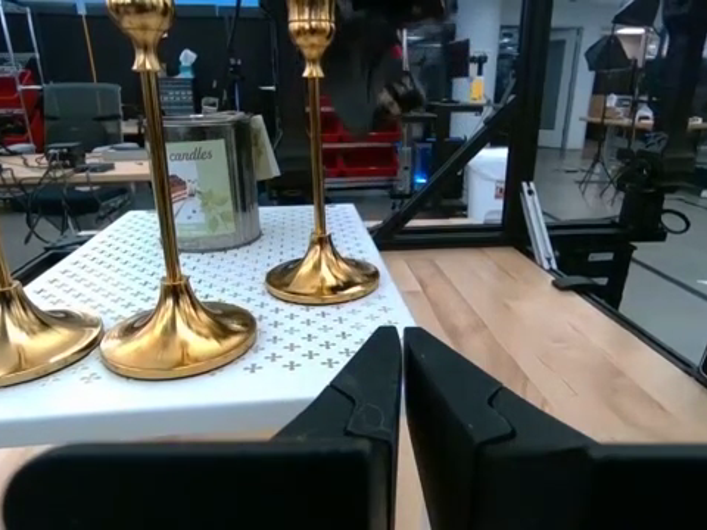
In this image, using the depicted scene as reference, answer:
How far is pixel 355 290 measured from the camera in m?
0.263

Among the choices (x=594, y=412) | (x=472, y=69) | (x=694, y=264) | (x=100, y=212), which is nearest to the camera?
(x=594, y=412)

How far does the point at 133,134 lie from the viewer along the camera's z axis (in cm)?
334.7

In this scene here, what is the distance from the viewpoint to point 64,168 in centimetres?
198.0

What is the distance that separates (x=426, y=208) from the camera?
29.62 inches

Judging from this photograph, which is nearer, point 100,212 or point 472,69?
point 100,212

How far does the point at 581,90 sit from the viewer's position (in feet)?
15.296

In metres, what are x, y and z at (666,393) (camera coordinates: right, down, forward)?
(0.272, 0.112, 0.406)

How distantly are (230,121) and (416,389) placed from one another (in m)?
0.263

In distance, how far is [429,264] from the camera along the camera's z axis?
71.7cm

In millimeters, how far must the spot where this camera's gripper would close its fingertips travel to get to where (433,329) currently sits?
423

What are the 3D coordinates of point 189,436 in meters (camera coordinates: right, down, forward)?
(-0.061, 0.064, 0.177)

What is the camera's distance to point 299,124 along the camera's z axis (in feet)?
2.225

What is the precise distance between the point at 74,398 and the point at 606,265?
0.836 m

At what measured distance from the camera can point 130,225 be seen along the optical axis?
1.320 feet

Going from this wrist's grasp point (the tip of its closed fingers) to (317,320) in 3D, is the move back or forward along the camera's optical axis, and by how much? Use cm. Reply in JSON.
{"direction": "forward", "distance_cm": 13.0}

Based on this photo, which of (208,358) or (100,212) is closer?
(208,358)

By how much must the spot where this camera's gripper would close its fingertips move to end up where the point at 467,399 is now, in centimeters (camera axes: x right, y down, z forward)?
(0.5, 0.0, -3.9)

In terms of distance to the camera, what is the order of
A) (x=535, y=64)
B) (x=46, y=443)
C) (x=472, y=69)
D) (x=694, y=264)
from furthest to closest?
1. (x=472, y=69)
2. (x=694, y=264)
3. (x=535, y=64)
4. (x=46, y=443)

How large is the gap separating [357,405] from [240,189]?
27.9 cm

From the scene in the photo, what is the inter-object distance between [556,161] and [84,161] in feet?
12.985

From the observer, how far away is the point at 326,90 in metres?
0.340

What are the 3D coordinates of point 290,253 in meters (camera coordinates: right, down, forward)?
(-0.044, -0.008, 0.336)

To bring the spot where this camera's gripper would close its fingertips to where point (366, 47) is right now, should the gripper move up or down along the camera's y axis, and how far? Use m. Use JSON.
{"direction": "up", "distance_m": 0.173}

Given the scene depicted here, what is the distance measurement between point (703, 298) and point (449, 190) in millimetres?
2503

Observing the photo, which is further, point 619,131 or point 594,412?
point 619,131

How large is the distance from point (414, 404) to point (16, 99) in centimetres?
462.3
